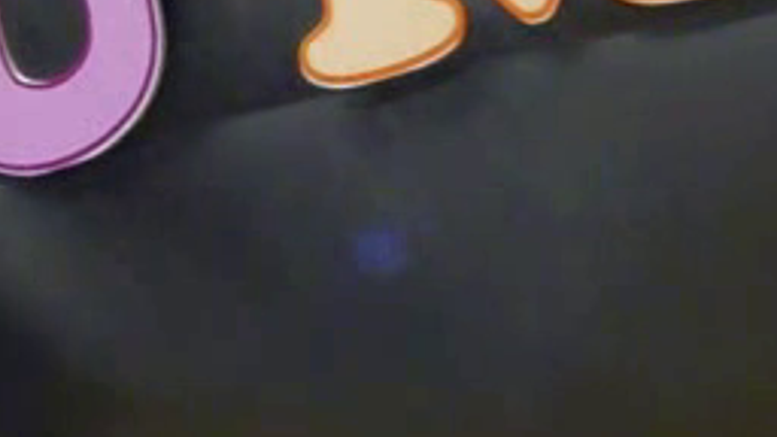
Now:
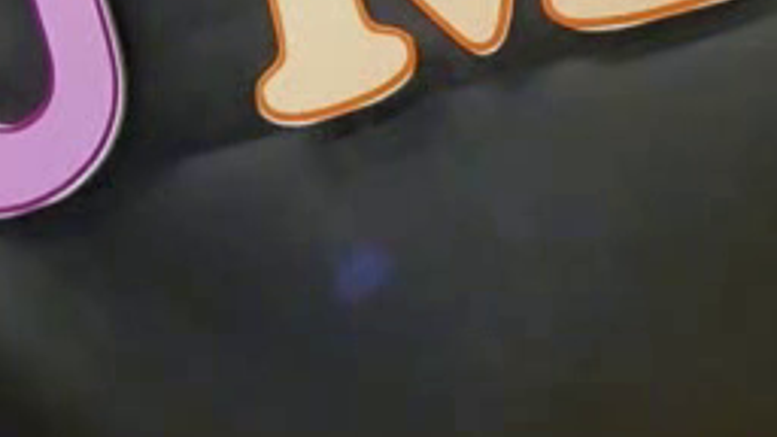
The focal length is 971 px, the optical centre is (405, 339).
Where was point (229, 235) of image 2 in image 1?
[265, 198]
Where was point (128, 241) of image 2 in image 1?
[161, 202]
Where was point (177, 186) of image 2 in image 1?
[214, 147]
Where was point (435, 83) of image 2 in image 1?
[483, 50]
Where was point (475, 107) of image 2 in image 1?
[522, 77]
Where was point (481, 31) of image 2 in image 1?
[531, 0]
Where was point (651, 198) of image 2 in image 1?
[699, 175]
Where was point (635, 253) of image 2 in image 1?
[681, 230]
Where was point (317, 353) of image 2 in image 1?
[352, 322]
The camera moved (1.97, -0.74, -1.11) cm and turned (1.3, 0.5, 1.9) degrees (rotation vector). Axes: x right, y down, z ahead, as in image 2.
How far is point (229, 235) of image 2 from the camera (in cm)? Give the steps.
Same point in image 1: (265, 198)
Lens distortion: too large to triangulate
Estimated depth ≈ 69.6 cm
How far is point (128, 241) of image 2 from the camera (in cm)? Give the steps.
Same point in image 1: (161, 202)
Lens distortion: too large to triangulate
Estimated depth ≈ 71.7 cm
